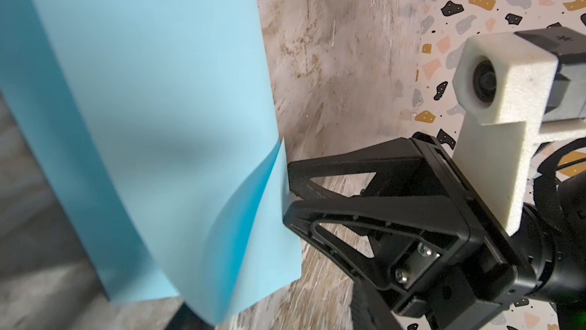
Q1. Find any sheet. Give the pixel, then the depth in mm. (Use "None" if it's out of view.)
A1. (x=133, y=46), 87 millimetres

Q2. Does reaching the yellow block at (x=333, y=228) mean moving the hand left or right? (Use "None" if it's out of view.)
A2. None

